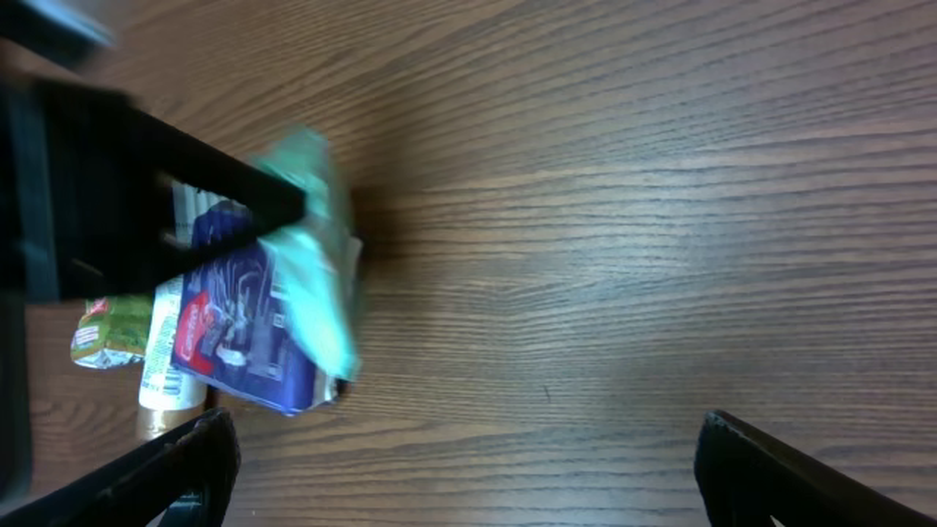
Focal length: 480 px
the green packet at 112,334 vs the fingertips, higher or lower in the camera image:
higher
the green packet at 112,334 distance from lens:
0.38 m
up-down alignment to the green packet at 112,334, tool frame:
0.14 m down
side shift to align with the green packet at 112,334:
0.29 m left
